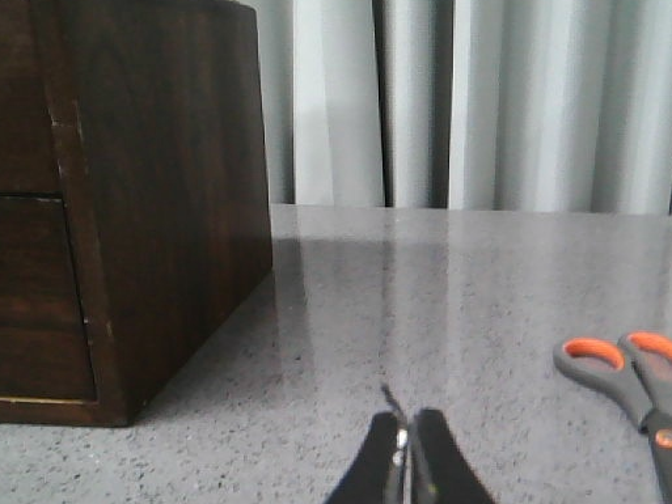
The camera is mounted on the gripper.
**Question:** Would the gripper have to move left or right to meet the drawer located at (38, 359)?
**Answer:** left

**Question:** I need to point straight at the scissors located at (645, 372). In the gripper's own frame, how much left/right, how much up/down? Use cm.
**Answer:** 13.0 cm right / 10.0 cm down

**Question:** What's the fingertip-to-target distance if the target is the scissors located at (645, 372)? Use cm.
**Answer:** 26.8 cm

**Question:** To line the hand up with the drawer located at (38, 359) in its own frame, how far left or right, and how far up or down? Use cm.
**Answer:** 17.3 cm left / 7.0 cm down

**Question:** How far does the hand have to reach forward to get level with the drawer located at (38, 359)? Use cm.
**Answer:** 17.5 cm

